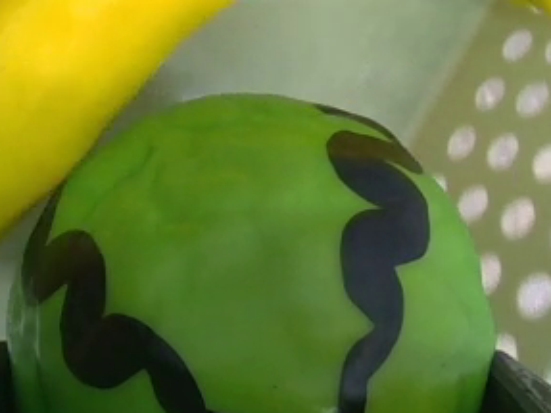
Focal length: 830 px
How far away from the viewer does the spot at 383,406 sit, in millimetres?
That's 106 millimetres.

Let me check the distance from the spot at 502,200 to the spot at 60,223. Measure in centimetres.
Approximately 10.9 centimetres.

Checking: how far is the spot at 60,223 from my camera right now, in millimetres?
Looks like 118 millimetres.

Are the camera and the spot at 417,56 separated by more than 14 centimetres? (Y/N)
Y.

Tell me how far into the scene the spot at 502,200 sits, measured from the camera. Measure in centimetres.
Somewhere near 19.0 centimetres.

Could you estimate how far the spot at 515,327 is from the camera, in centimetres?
Its depth is about 16.9 centimetres.

